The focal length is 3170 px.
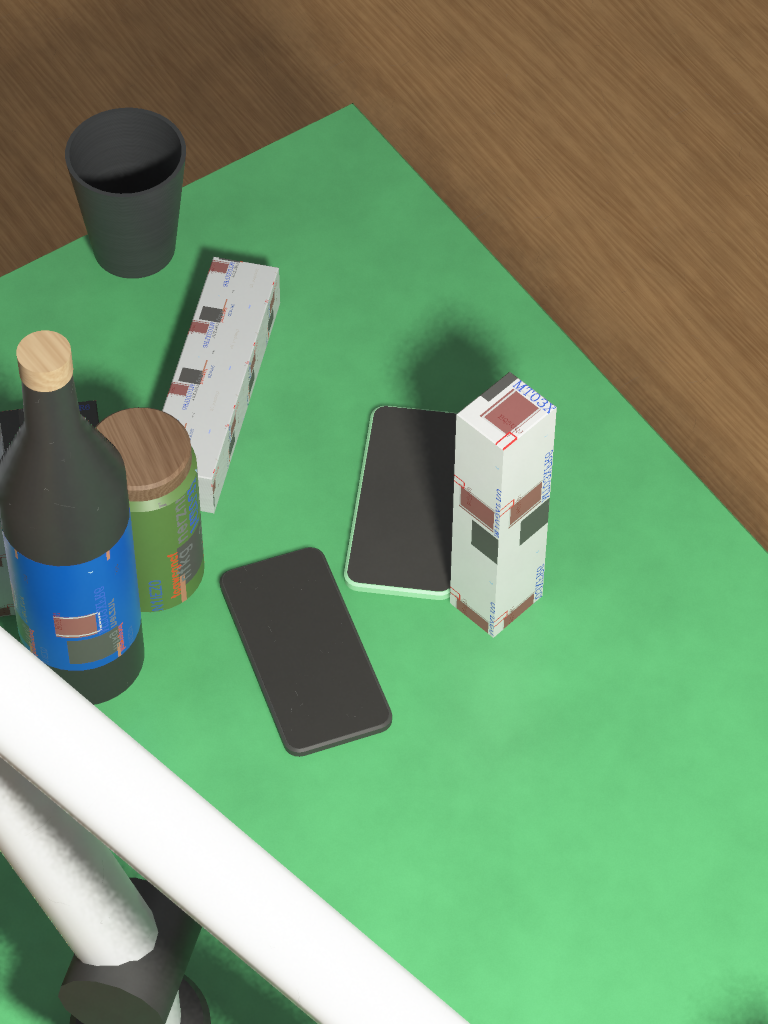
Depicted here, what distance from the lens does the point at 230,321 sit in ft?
6.885

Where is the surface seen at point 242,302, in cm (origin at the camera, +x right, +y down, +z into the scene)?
(-9.4, -13.9, 210.8)

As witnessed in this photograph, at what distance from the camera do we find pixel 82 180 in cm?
209.4

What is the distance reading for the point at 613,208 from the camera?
135.10 inches

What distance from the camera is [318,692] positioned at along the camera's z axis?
1962 mm

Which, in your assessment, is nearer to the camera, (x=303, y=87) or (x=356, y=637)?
(x=356, y=637)

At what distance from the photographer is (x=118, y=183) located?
85.63 inches

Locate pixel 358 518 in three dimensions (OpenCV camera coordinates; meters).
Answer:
(-0.016, 0.004, 2.041)

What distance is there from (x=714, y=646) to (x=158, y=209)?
1.550 ft

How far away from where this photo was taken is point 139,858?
1504 mm

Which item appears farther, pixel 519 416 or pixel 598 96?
pixel 598 96

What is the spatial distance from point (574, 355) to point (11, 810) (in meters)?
0.669

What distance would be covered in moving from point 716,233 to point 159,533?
158.8 centimetres

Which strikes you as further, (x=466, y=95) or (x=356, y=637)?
(x=466, y=95)

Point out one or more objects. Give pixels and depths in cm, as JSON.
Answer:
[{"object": "phone", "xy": [305, 652], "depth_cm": 197.9}, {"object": "box", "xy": [222, 365], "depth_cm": 207.7}]

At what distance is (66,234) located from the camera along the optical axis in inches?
134.15

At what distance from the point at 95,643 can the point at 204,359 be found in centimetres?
25.1

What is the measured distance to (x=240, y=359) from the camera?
81.87 inches
